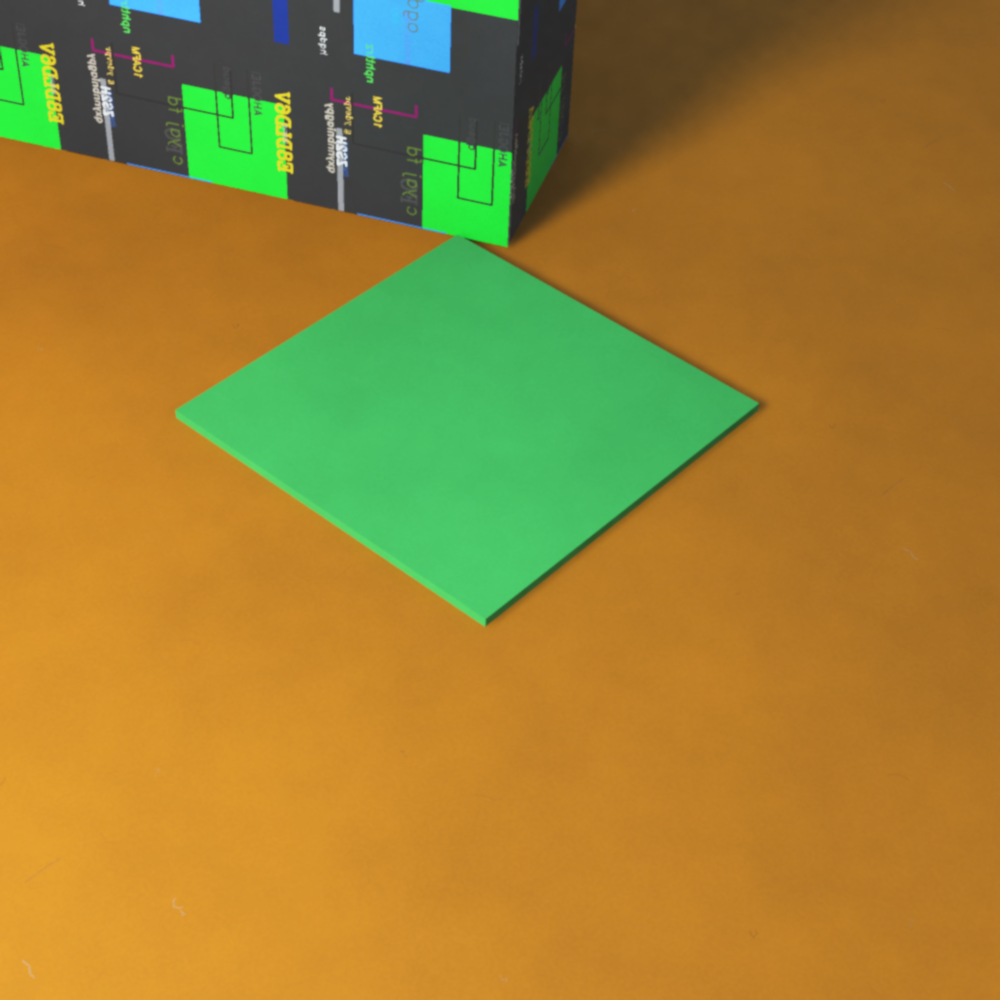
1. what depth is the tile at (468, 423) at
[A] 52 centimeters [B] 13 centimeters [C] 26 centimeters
A
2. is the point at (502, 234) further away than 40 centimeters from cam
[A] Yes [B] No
A
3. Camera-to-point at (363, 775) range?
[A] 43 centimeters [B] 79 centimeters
A
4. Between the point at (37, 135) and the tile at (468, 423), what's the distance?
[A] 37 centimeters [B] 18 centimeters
B
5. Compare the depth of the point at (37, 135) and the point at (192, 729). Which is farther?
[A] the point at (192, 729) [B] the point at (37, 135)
B
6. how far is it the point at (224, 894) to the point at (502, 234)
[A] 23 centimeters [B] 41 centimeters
A
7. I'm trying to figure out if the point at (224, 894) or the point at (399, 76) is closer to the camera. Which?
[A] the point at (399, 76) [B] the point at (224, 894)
B
